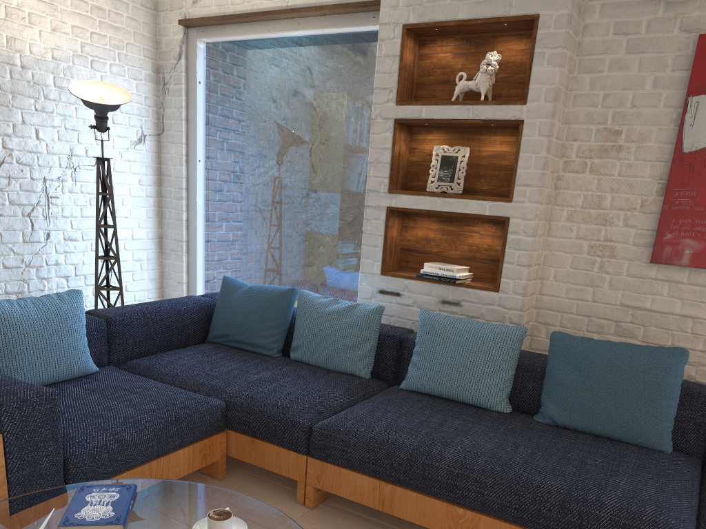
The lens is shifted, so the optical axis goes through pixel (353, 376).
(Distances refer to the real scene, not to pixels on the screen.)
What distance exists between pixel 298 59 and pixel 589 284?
2.21m

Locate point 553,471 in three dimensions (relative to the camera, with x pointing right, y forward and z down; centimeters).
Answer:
(71, 213, 34)

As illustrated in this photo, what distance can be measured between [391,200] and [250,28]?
5.04 ft

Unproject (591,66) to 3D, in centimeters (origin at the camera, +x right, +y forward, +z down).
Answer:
(110, 278, -143)

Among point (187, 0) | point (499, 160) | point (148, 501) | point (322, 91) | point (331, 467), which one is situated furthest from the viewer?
point (187, 0)

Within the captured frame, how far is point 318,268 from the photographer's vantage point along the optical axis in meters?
3.89

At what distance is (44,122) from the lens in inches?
139

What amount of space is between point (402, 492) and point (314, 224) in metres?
2.12

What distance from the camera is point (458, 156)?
123 inches

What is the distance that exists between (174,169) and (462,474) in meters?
3.19

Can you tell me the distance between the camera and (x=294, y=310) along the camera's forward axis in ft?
11.4

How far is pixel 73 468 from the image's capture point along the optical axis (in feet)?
6.79

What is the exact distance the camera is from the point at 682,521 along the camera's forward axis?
191 centimetres

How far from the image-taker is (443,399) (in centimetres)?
281

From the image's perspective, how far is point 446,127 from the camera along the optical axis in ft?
10.4

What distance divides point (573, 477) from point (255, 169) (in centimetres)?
293

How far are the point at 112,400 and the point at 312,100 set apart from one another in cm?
226

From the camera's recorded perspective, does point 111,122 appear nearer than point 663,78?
No

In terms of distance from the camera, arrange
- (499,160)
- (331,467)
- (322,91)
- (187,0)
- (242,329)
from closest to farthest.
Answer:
(331,467)
(499,160)
(242,329)
(322,91)
(187,0)

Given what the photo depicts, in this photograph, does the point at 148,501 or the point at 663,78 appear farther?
the point at 663,78

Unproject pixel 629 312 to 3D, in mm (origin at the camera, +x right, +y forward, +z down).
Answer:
(1338, 2911, -311)

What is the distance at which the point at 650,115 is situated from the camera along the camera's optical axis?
8.84ft
